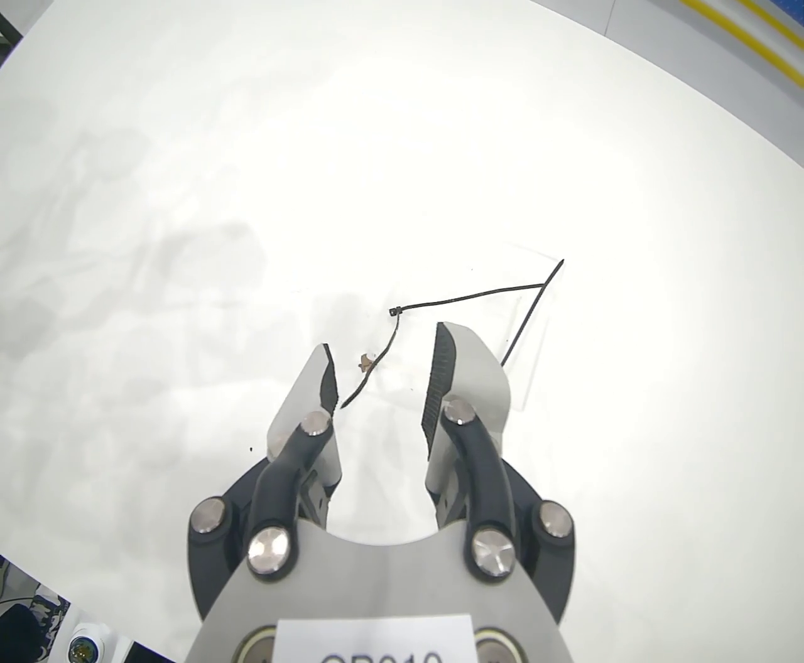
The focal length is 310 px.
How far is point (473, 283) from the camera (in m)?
0.225
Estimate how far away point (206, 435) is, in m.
0.202
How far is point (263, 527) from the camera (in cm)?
6.0
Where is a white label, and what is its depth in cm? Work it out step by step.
Location: (445, 638)
Opposite edges: (276, 638), (473, 638)
Size in the image = 473 - 276 = 197 px
True size ≈ 3.2 cm
Distance = focal length × true size / size in the image = 310 × 3.2 / 197 = 5.0 cm
